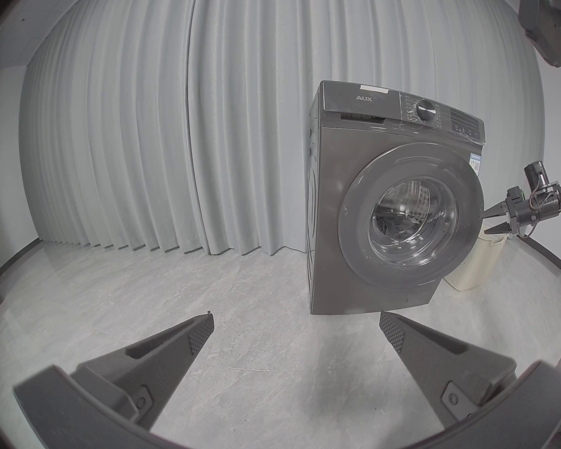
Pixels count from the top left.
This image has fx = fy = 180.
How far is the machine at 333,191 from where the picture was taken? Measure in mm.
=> 481 mm.
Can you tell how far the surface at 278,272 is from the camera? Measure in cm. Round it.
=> 101 cm from the camera.
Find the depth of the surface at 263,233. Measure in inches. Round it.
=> 44 in, roughly.
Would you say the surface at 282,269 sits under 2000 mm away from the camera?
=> Yes
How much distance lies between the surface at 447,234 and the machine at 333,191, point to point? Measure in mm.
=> Approximately 492 mm.
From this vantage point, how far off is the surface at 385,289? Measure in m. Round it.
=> Maybe 0.62 m.
